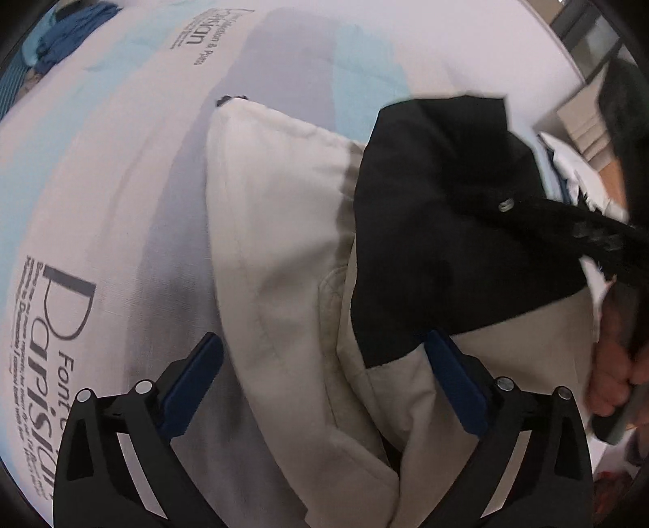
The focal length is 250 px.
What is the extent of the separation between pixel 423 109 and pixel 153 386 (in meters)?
0.193

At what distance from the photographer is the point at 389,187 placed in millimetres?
119

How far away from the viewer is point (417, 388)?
0.316 feet

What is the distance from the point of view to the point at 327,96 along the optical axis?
25.9 centimetres

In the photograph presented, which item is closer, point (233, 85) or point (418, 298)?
point (418, 298)

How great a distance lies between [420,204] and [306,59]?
13.24 inches

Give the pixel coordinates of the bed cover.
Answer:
[102,163]

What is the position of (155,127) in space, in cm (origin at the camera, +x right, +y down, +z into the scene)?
(-15.7, -13.0, 16.7)

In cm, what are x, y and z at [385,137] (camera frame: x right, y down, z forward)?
(3.7, -7.6, 12.8)

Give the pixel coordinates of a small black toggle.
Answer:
(221, 102)

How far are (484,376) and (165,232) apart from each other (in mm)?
184

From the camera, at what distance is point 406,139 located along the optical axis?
0.401 feet

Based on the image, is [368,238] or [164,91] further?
[164,91]

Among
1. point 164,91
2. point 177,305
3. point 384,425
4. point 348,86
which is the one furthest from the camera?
point 348,86

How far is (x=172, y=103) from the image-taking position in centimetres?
18.3

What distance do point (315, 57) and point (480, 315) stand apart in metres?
0.411

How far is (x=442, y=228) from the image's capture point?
0.371ft

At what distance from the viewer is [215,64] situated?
22.7 cm

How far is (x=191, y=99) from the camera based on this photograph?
19.3 cm
